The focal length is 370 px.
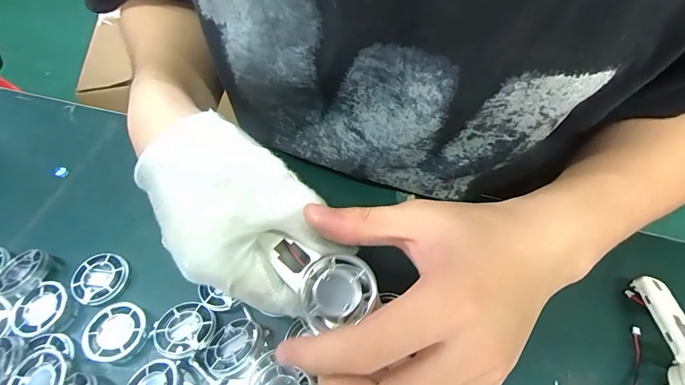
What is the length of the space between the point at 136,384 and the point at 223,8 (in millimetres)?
237

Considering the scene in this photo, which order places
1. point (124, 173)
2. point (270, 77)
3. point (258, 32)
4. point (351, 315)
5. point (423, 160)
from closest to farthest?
1. point (351, 315)
2. point (258, 32)
3. point (270, 77)
4. point (423, 160)
5. point (124, 173)

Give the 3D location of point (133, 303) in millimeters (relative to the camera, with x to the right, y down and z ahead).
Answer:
(-151, 81, 269)

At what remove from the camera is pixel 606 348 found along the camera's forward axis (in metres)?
0.248

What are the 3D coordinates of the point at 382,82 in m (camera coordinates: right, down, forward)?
(0.025, -0.069, 0.232)

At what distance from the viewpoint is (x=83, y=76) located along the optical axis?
0.933 m

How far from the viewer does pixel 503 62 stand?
0.186 meters

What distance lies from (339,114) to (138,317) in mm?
203

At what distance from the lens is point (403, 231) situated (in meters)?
0.179

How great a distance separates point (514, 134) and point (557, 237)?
7.2cm

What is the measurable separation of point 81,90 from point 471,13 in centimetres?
102.7

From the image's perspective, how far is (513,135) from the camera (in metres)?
0.232

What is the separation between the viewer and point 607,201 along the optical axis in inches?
8.14

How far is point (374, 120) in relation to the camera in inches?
10.05

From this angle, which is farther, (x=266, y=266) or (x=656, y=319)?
(x=656, y=319)

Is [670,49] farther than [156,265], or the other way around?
[156,265]

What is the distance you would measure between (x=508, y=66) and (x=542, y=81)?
0.023 metres

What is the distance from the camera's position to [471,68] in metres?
0.196

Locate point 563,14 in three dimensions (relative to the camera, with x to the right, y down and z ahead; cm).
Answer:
(9.8, -7.9, 16.4)

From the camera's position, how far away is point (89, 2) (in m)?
0.318

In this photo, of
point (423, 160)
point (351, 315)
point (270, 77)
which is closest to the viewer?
point (351, 315)

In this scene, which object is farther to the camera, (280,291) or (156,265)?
(156,265)

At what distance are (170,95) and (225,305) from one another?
0.143 m
